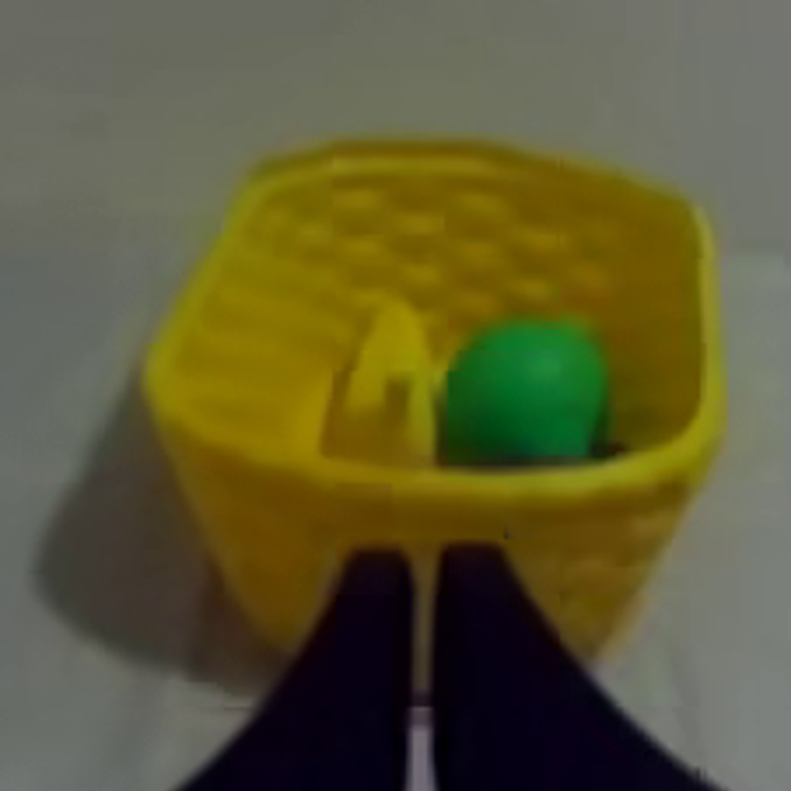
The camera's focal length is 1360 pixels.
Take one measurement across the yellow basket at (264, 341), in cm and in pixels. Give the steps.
Real size ~ 18.7 cm
Edges: (144, 394), (725, 401)
Size in pixels = sqrt((725 - 144)**2 + (401 - 394)**2) = 581 px
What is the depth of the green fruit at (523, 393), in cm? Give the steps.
Real size ~ 6.8 cm
Edges: (442, 393), (610, 393)
Size in pixels = 610 - 442 = 168 px
Depth = focal length * real size / size in pixels = 1360 * 6.8 / 168 = 55.0 cm
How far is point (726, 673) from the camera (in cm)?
47.3
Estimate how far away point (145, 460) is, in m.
0.588
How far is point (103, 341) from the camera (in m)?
0.673
